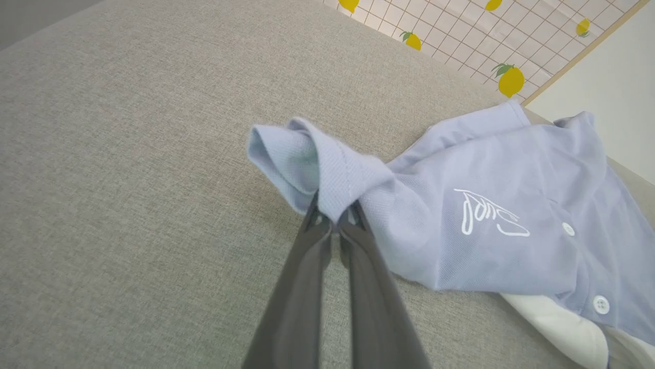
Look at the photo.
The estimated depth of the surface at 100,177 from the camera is 15.0 centimeters.
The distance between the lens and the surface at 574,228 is 20.7 centimeters.
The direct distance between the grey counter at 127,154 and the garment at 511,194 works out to 29.2 centimeters.
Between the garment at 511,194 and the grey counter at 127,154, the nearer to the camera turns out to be the grey counter.
